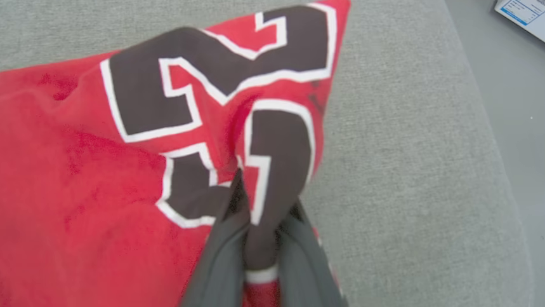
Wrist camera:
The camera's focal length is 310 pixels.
- the surface at column 443, row 224 z-depth: 0.204 metres
- the surface at column 143, row 0 distance from lens: 0.210 metres
- the surface at column 516, row 108 depth (from camera): 0.674 metres
- the surface at column 374, row 81 z distance from camera: 0.222 metres
- farther object (the surface at column 319, row 185 | the surface at column 450, row 93): the surface at column 450, row 93
- viewer distance to the surface at column 418, row 47: 0.238 metres
- Euclidean distance the surface at column 516, row 108 to the surface at column 143, row 0: 0.770 metres
